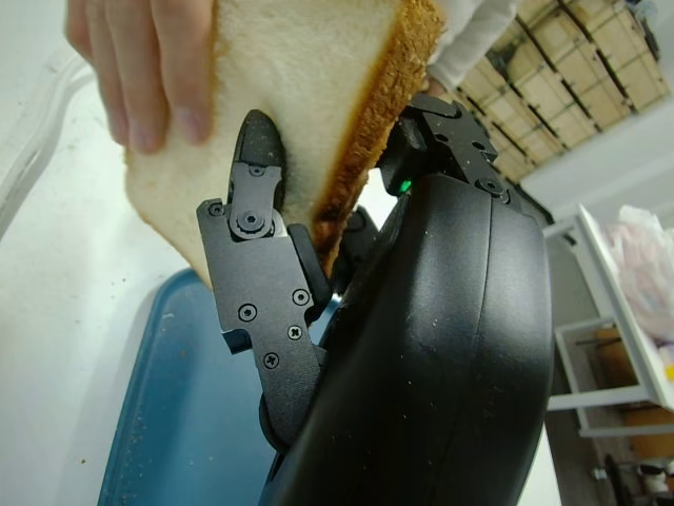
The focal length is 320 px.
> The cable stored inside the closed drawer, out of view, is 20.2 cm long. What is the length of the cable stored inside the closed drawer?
20.2 cm.
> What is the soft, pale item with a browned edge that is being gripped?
A piece of bread.
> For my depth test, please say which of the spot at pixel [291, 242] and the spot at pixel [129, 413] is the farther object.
spot at pixel [129, 413]
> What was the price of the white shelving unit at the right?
The photo cannot show this.
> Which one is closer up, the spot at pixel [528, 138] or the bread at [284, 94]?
bread at [284, 94]
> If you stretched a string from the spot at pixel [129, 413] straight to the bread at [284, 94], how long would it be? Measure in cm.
17
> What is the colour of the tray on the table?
The tray is blue.
